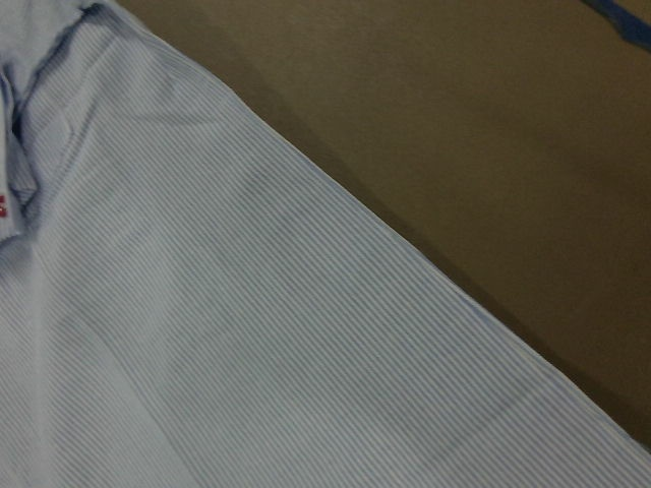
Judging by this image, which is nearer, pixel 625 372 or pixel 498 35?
pixel 625 372

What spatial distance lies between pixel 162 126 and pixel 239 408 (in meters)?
0.147

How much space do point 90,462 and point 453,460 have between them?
18.5 centimetres

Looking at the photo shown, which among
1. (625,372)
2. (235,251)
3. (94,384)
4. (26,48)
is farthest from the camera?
(26,48)

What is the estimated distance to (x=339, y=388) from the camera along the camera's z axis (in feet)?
0.681

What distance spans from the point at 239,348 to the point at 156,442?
65mm

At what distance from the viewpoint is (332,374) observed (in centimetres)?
20.9

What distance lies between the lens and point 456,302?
0.196 metres

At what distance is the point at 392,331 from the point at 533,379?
5.8cm

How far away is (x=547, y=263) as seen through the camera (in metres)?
0.187

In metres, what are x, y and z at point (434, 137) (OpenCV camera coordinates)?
(0.047, -0.045, 0.204)

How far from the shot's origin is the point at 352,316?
0.208 metres

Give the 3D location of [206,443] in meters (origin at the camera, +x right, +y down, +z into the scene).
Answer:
(-0.057, 0.096, 0.223)

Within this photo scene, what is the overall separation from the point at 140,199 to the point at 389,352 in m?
0.149

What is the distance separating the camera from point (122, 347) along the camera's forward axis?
245 millimetres

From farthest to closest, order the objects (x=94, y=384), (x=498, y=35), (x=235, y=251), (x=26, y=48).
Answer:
(x=26, y=48), (x=94, y=384), (x=235, y=251), (x=498, y=35)

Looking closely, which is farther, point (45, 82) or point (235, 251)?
point (45, 82)

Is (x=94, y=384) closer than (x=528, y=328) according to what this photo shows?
No

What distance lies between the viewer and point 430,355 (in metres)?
0.198

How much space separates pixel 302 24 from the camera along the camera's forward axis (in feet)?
0.743

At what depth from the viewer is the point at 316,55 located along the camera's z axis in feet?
0.733

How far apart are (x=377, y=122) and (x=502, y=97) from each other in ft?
0.175

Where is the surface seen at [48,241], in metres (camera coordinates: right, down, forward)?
(-0.154, -0.001, 0.259)
